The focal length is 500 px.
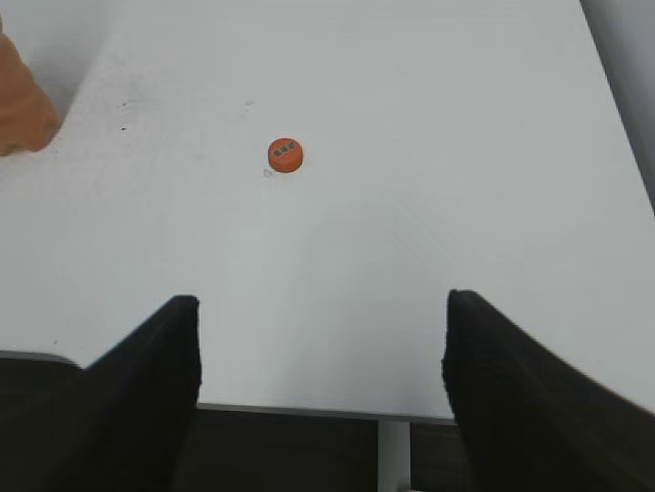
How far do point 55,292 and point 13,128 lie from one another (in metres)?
0.139

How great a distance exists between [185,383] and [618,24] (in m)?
0.596

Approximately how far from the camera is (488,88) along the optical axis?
47.6cm

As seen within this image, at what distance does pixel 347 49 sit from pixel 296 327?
29.3 cm

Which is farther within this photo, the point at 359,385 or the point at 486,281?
the point at 486,281

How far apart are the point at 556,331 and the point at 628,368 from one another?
49mm

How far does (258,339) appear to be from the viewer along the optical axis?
337 mm

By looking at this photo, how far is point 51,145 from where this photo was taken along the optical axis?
0.422 meters

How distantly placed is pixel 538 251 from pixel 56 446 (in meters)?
0.371

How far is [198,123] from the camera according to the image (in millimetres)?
441

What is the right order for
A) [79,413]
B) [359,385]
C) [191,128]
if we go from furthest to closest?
[191,128]
[359,385]
[79,413]

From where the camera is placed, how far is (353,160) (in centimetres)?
42.5

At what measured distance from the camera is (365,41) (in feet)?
1.665

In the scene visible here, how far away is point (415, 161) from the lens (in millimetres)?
426

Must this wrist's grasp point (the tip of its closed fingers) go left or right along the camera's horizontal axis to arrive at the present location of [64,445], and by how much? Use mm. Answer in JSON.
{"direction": "left", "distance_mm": 33}

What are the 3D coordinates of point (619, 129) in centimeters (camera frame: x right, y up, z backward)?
(25.8, 8.7, -45.2)

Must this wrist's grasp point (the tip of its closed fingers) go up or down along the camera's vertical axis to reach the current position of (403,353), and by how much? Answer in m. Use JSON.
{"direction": "down", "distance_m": 0.058}

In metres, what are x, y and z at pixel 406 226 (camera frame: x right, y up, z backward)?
(0.060, 0.001, -0.391)

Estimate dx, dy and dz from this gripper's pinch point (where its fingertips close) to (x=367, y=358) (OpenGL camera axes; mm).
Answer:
(26, -61, -212)

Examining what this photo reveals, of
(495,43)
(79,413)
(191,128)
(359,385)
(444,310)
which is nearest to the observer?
(79,413)

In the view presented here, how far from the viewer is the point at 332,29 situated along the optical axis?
0.516 m

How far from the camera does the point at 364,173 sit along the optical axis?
0.418m

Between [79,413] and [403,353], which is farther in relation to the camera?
[403,353]

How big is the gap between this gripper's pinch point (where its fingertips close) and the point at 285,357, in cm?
22.1

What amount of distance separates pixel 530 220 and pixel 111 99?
0.374 meters

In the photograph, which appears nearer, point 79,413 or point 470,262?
point 79,413

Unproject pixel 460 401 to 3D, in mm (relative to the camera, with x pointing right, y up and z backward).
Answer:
(28, -38, -110)
